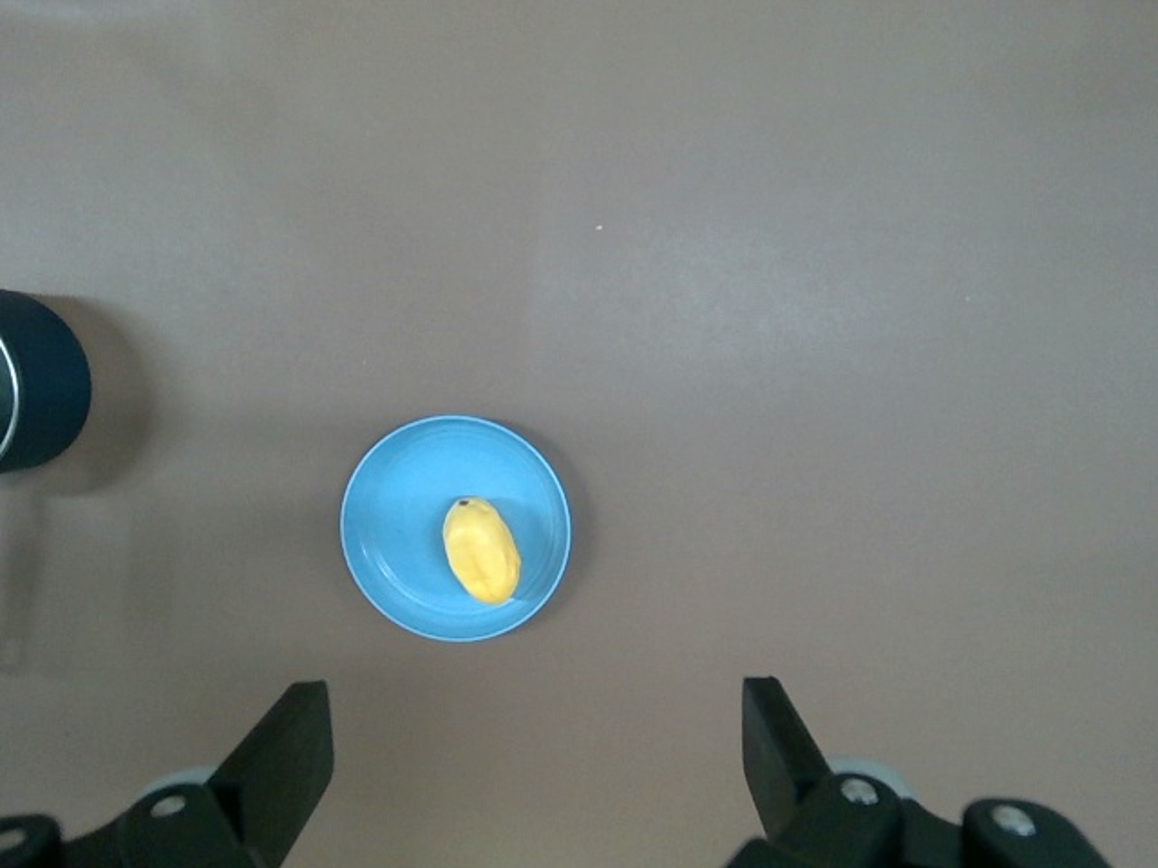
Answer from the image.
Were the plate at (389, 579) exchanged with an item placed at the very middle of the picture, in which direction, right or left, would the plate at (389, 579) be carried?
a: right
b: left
a
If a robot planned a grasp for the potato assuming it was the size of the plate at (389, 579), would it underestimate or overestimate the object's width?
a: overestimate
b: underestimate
a
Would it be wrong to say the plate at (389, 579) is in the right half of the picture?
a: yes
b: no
a
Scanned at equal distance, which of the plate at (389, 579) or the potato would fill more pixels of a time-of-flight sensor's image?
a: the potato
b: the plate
b
